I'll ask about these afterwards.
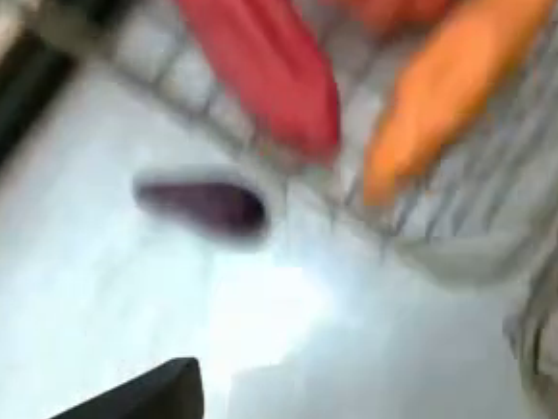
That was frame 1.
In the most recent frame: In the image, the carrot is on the right.
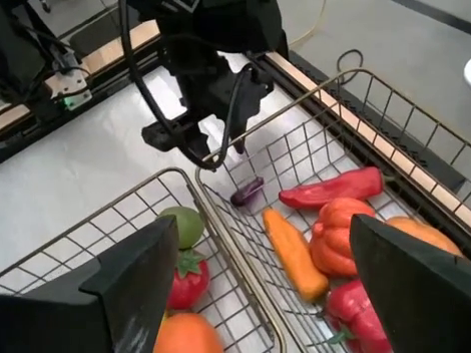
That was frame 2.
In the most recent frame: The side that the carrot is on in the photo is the right.
